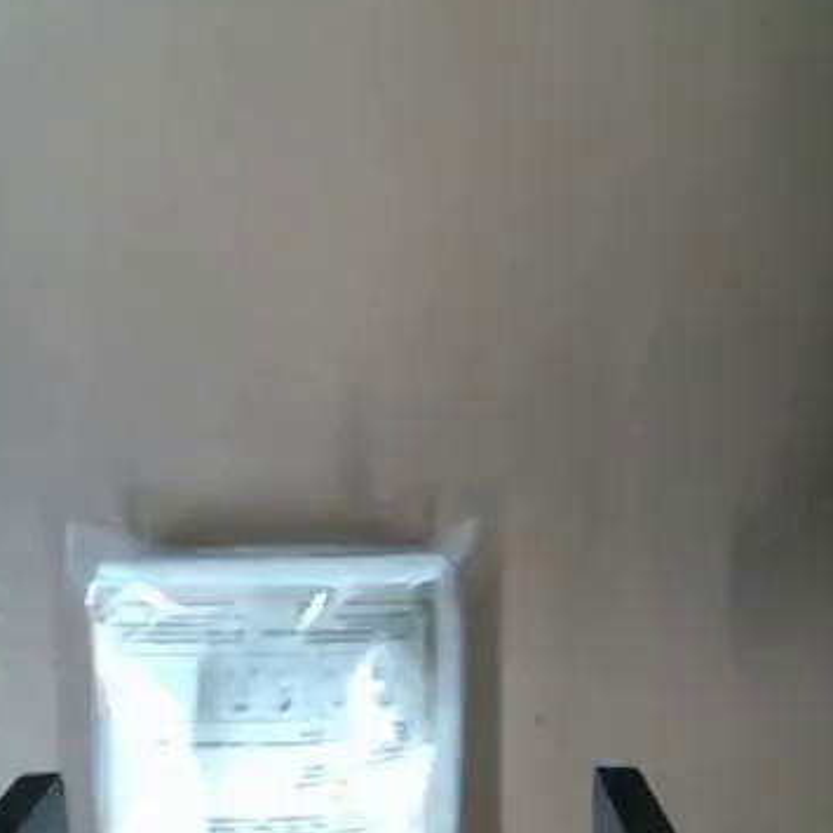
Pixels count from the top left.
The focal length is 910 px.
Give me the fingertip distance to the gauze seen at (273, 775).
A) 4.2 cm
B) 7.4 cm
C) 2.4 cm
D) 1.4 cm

A

